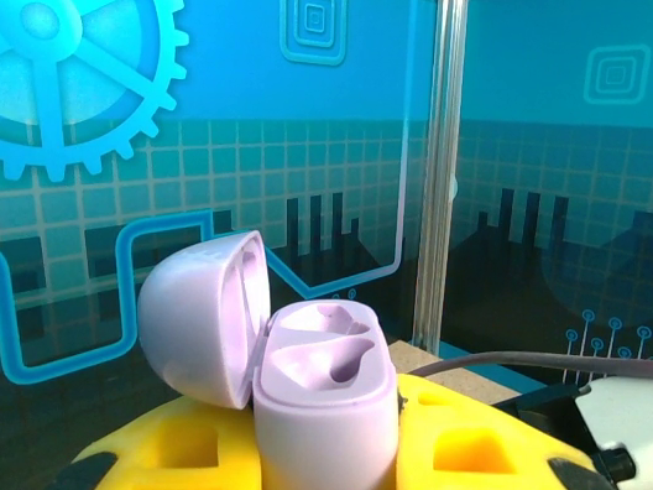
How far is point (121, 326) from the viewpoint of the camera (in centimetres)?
53.9

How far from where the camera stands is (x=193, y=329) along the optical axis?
6.1 centimetres

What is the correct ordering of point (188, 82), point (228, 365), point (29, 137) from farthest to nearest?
1. point (188, 82)
2. point (29, 137)
3. point (228, 365)

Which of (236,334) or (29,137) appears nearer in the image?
(236,334)

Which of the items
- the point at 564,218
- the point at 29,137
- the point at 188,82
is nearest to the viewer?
the point at 29,137

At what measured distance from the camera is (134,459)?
2.42 inches

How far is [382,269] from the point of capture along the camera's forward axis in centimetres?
83.3

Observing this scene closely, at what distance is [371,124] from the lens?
740 millimetres

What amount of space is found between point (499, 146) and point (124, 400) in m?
0.654

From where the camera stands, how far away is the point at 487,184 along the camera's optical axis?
2.633ft

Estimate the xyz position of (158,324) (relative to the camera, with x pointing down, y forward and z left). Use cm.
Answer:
(1.0, 6.3, 2.2)

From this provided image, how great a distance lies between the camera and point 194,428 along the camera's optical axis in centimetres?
6.9

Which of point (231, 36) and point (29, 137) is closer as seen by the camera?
point (29, 137)

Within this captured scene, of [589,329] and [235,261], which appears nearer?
[235,261]

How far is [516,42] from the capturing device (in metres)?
0.726

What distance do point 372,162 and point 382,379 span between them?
0.715 m

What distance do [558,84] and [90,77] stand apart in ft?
2.031

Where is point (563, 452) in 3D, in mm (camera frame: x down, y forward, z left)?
(27, 64, -31)

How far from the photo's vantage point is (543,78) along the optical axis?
2.318ft

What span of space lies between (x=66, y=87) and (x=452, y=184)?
615mm

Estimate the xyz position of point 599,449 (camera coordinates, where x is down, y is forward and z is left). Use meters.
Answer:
(0.078, 0.185, -0.104)

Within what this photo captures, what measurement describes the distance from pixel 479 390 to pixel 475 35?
56.8 cm

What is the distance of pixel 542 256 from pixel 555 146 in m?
0.171
